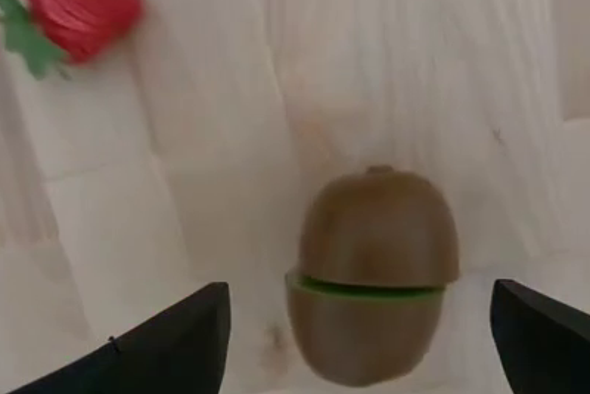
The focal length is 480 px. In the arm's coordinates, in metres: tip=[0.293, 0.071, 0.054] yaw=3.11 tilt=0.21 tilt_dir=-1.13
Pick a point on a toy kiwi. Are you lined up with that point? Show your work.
Toy kiwi: at (370, 294)
Spot straight below the gripper: (359, 268)
Gap right in the image ≈ 0.003 m
Gap up in the image ≈ -0.008 m
Image right, in the arm's axes = (cos(yaw), sin(yaw)) = (cos(3.11), sin(3.11)) = (-1.000, 0.032)
Image up, in the arm's axes = (-sin(yaw), cos(yaw)) = (-0.032, -1.000)
Move = gap right × image right + gap up × image up = 0.003 × (-1.000, 0.032) + (-0.008) × (-0.032, -1.000) = (-0.003, 0.008) m
Goal = tip + move = (0.293, 0.071) + (-0.003, 0.008) = (0.290, 0.079) m
Distance to move = √((-0.003)² + 0.008²) = 0.009 m
Lined up (within 0.02 m)? 0.009 < 0.02, so yes
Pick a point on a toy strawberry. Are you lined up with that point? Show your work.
Toy strawberry: at (68, 9)
Spot straight below the gripper: (359, 268)
Gap right in the image ≈ -0.085 m
Gap up in the image ≈ 0.073 m
Image right, in the arm's axes = (cos(yaw), sin(yaw)) = (cos(3.11), sin(3.11)) = (-1.000, 0.032)
Image up, in the arm's axes = (-sin(yaw), cos(yaw)) = (-0.032, -1.000)
Move = gap right × image right + gap up × image up = -0.085 × (-1.000, 0.032) + 0.073 × (-0.032, -1.000) = (0.083, -0.076) m
Goal = tip + move = (0.293, 0.071) + (0.083, -0.076) = (0.376, -0.005) m
Distance to move = √(0.083² + (-0.076)²) = 0.113 m
Lined up (within 0.02 m)? 0.113 ≥ 0.02, so no
